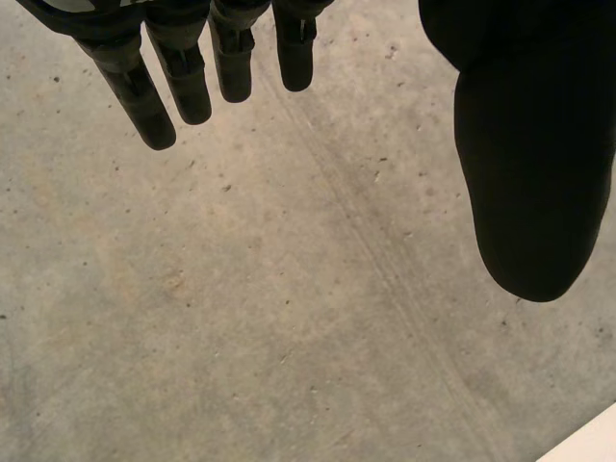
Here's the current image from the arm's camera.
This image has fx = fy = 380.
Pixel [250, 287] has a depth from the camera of 48 cm.
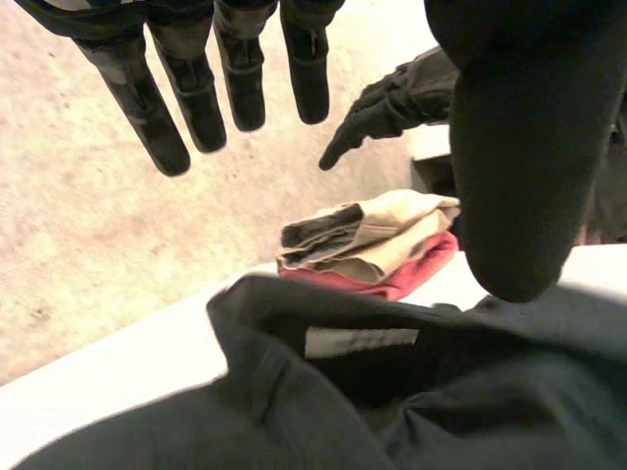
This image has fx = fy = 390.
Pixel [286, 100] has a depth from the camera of 103 cm.
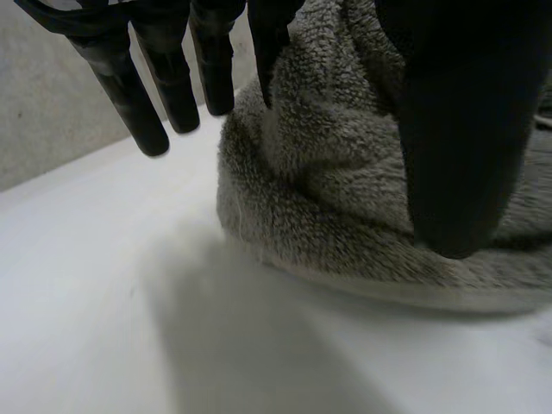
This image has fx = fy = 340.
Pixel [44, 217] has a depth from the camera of 36 cm.
